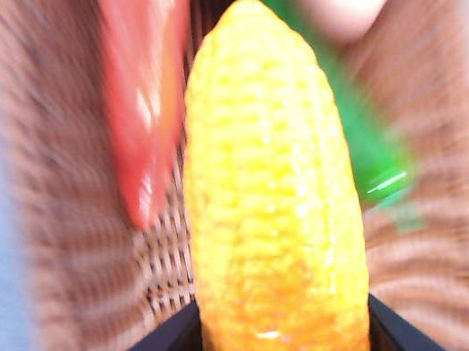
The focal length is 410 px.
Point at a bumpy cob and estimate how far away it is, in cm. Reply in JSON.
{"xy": [274, 233], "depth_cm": 8.3}
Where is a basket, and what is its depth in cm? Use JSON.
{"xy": [440, 260], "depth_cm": 20.7}
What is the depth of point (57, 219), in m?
0.163
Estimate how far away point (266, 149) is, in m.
0.086
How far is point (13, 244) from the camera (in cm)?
21.8
